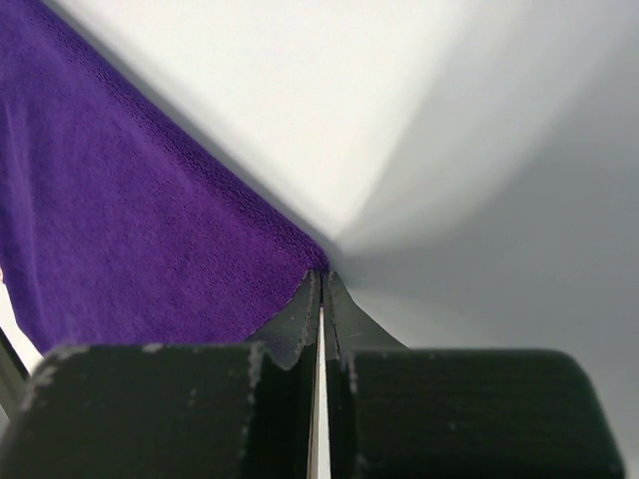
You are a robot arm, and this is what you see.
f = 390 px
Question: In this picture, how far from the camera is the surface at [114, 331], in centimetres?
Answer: 26

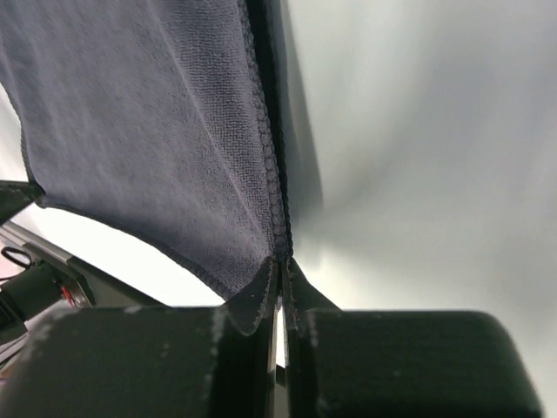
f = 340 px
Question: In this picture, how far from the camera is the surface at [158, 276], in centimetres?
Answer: 31

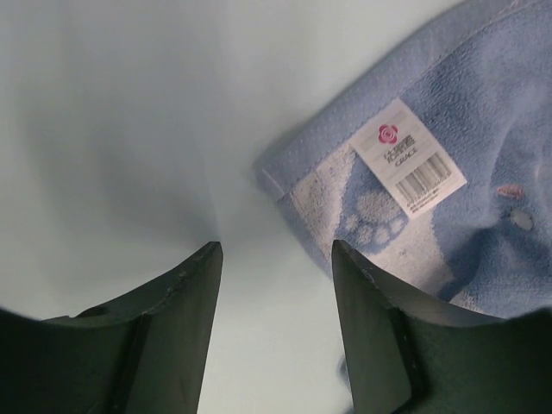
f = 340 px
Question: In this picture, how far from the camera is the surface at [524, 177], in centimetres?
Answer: 18

